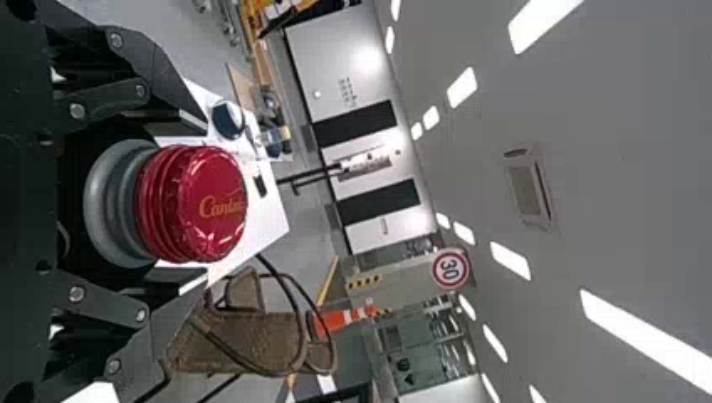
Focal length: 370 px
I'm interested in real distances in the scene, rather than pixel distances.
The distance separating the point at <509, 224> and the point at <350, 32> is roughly 7.18 meters.
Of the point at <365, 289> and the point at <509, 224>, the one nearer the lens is the point at <509, 224>.
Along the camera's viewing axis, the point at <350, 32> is 9.57 meters out.
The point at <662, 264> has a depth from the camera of 2.22 meters.
